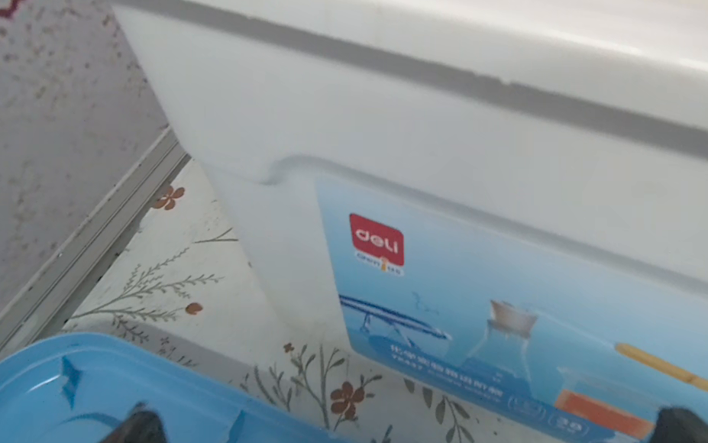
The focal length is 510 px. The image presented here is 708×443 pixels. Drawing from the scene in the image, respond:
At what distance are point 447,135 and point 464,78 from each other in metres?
0.014

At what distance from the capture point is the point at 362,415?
0.688 feet

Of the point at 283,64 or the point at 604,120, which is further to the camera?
the point at 283,64

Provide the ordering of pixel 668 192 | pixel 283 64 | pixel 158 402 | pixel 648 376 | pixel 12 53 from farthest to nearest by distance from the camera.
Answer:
pixel 12 53
pixel 158 402
pixel 648 376
pixel 283 64
pixel 668 192

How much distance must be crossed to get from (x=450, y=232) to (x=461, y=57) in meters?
0.056

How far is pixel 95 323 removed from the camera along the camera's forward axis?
24.6cm

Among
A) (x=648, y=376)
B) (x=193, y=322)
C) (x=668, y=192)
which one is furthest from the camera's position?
(x=193, y=322)

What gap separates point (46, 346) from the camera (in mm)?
223

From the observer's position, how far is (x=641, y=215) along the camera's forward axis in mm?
85

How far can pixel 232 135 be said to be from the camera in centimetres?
13.1

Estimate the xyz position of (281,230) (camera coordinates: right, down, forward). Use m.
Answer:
(-0.021, 0.001, 0.159)

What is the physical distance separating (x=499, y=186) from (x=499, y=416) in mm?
134

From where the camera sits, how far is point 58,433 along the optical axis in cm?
21.2

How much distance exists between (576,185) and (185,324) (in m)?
0.195

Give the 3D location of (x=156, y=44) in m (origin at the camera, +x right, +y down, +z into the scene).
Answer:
(-0.043, -0.038, 0.116)

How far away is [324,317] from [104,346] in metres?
0.091

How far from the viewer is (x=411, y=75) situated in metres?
0.085

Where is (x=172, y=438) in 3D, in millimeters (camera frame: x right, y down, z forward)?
(-63, 71, 207)

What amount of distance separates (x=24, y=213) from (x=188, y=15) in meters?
0.251

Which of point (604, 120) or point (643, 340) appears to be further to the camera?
point (643, 340)

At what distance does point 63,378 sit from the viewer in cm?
22.2

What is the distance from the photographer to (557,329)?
128mm

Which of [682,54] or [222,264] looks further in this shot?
[222,264]
